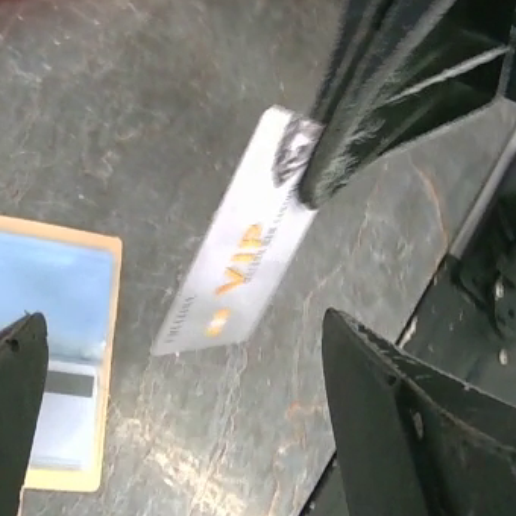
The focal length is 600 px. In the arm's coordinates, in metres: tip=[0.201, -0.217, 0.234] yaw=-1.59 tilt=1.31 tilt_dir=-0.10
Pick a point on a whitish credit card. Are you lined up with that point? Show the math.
Whitish credit card: at (261, 222)
Where the gripper would land if lowered vertically: (71, 440)
Error right in the image ≈ 0.031 m
Error up in the image ≈ 0.045 m
Image right, in the arm's axes = (cos(yaw), sin(yaw)) = (cos(-1.59), sin(-1.59)) = (-0.019, -1.000)
Image up, in the arm's axes = (-sin(yaw), cos(yaw)) = (1.000, -0.019)
Move = error right × image right + error up × image up = 0.031 × (-0.019, -1.000) + 0.045 × (1.000, -0.019) = (0.044, -0.032) m
Goal = tip + move = (0.201, -0.217) + (0.044, -0.032) = (0.245, -0.249) m
Distance to move = √(0.044² + (-0.032)²) = 0.054 m
Lined up (within 0.02 m)? 0.054 ≥ 0.02, so no
